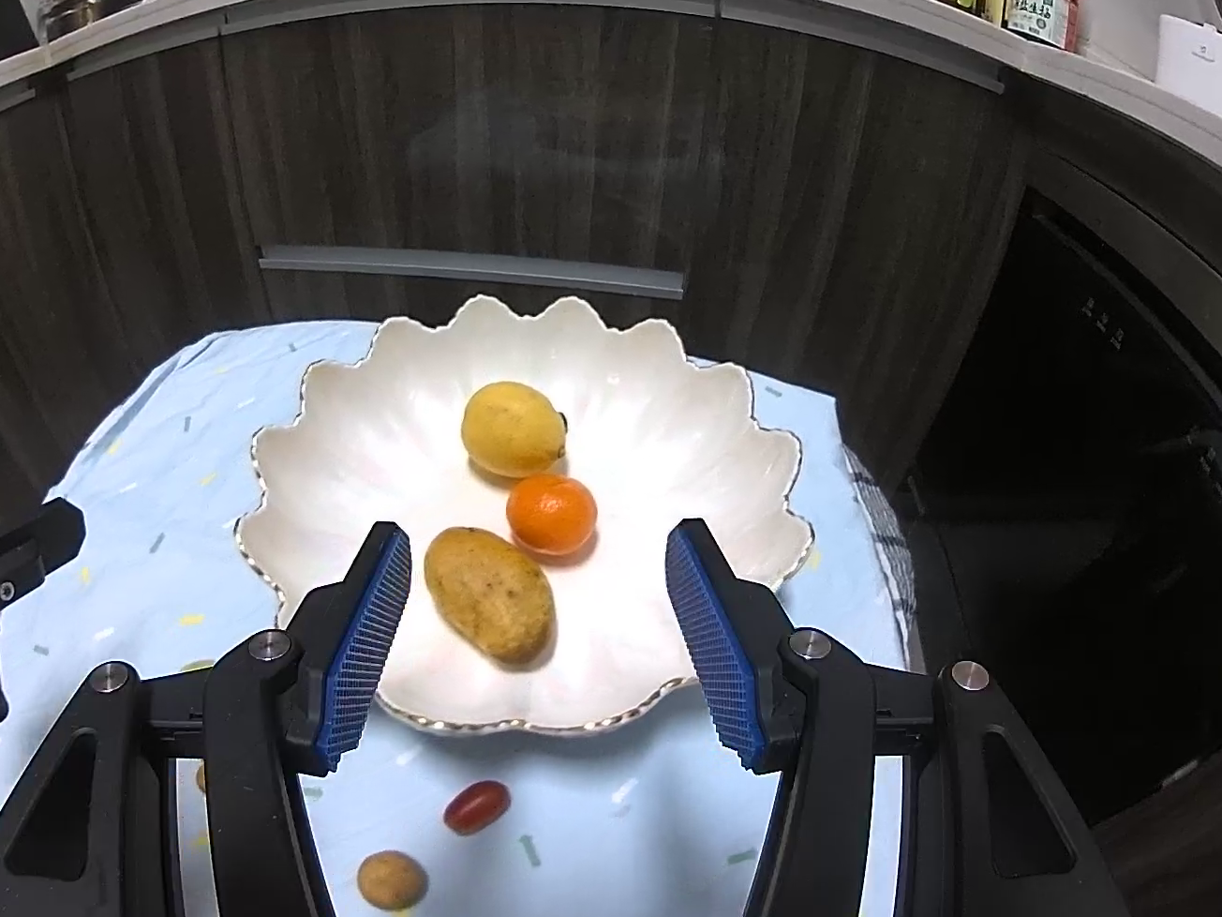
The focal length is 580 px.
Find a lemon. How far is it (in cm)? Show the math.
Pixel: (510, 427)
Endpoints: (461, 429), (565, 429)
Span in pixels = 565 − 461 = 104 px
Real span ≈ 5.9 cm
Depth = focal length × real span / span in pixels = 580 × 5.9 / 104 = 32.9 cm
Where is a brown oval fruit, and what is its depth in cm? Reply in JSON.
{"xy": [479, 803], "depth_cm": 19.1}
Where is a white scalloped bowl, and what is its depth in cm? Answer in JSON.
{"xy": [666, 443], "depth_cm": 34.7}
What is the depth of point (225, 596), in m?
0.27
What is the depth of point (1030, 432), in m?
0.47
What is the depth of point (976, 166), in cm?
50.2
